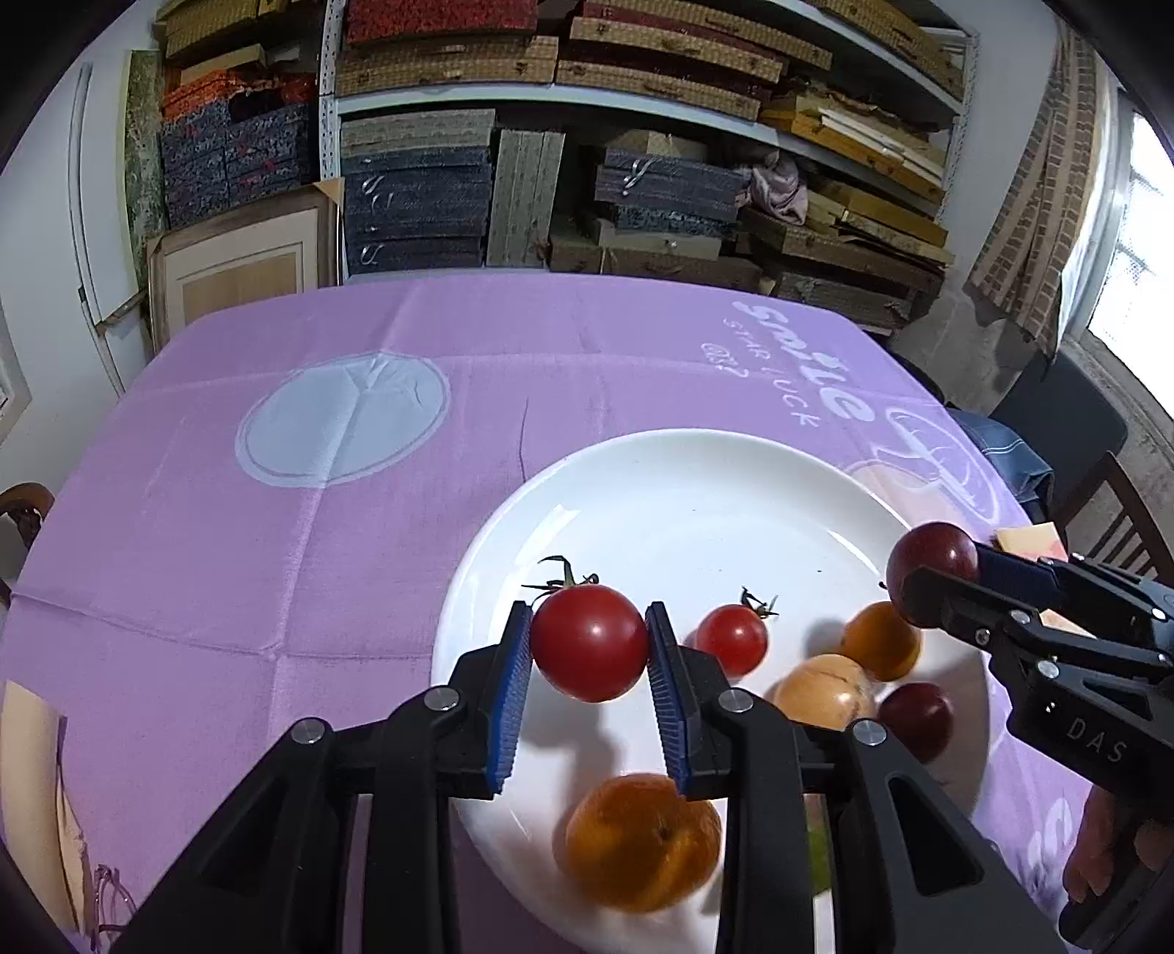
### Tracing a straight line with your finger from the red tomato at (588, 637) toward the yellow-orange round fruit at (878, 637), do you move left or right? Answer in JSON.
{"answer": "right"}

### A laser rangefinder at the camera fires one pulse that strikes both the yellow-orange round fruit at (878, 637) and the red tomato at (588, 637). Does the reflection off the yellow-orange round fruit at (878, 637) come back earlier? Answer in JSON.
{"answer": "no"}

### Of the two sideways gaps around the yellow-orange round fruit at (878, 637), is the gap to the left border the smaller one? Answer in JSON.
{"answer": "no"}

